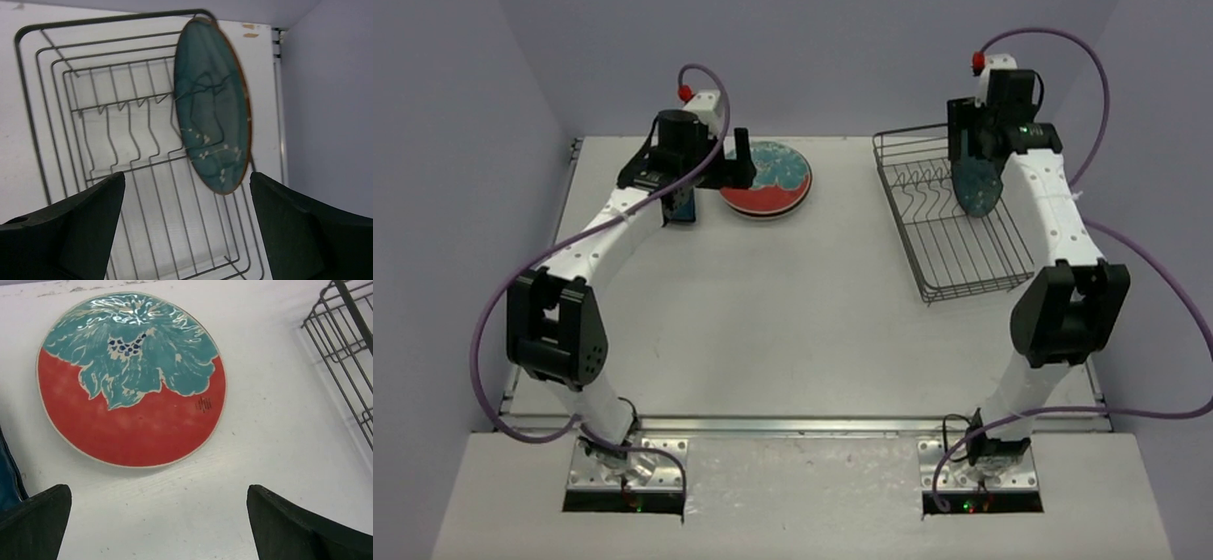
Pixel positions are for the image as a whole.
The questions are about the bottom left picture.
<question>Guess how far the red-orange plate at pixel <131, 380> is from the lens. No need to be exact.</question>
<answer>About 34 cm</answer>
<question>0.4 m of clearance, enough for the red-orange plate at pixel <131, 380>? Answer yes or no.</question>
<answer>Yes</answer>
